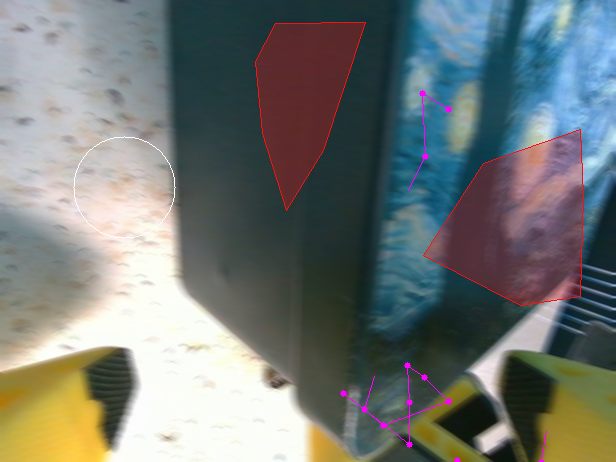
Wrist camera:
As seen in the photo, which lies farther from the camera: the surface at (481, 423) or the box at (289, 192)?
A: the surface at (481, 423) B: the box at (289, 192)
A: the surface at (481, 423)
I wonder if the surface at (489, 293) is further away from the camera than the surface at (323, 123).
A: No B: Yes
B: Yes
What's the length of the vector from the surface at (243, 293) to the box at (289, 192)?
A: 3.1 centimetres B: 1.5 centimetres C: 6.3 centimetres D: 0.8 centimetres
A: 3.1 centimetres
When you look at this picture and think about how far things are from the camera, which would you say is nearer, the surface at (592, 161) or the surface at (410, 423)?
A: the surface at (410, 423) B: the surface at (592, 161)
A: the surface at (410, 423)
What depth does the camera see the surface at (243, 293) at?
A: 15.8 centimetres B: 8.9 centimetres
B: 8.9 centimetres
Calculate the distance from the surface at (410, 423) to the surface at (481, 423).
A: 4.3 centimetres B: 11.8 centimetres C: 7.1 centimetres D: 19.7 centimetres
B: 11.8 centimetres
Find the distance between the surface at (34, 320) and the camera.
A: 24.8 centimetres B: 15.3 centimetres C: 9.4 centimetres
C: 9.4 centimetres
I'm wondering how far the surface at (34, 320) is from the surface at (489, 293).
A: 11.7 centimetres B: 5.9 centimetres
A: 11.7 centimetres
